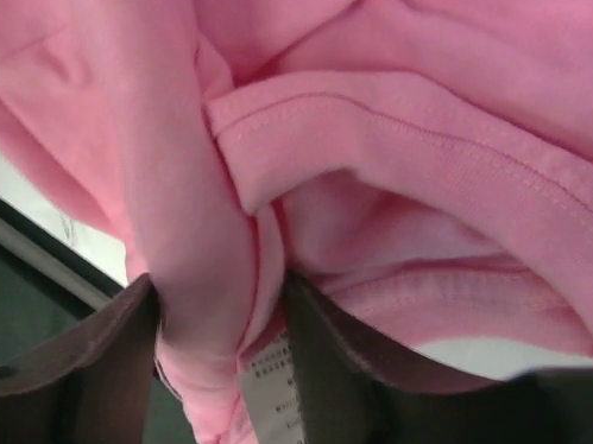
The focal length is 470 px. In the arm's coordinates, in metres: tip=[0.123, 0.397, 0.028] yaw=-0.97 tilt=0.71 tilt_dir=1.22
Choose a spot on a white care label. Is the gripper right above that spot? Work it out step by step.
White care label: pixel (278, 411)
Spot straight below the gripper: (222, 285)
Offset right in the image ~ 0.023 m
Offset up in the image ~ -0.035 m
Image right, in the arm's axes = (cos(yaw), sin(yaw)) = (cos(-0.97), sin(-0.97)) = (0.565, -0.825)
Image up, in the arm's axes = (-sin(yaw), cos(yaw)) = (0.825, 0.565)
Move = offset right * image right + offset up * image up = 0.023 * (0.565, -0.825) + (-0.035) * (0.825, 0.565) = (-0.016, -0.039) m
Goal = tip + move = (0.123, 0.397) + (-0.016, -0.039) = (0.107, 0.358) m
Length of the move = sqrt((-0.016)**2 + (-0.039)**2) = 0.042 m
Lined up (within 0.02 m)? 0.042 >= 0.02, so no
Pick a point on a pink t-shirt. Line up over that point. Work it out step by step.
Pink t-shirt: pixel (385, 113)
Spot straight below the gripper: (222, 285)
Offset right in the image ~ 0.046 m
Offset up in the image ~ 0.056 m
Image right, in the arm's axes = (cos(yaw), sin(yaw)) = (cos(-0.97), sin(-0.97)) = (0.565, -0.825)
Image up, in the arm's axes = (-sin(yaw), cos(yaw)) = (0.825, 0.565)
Move = offset right * image right + offset up * image up = 0.046 * (0.565, -0.825) + 0.056 * (0.825, 0.565) = (0.072, -0.006) m
Goal = tip + move = (0.123, 0.397) + (0.072, -0.006) = (0.195, 0.391) m
Length of the move = sqrt(0.072**2 + (-0.006)**2) = 0.072 m
Lined up to begin with (within 0.02 m)? 0.072 >= 0.02, so no
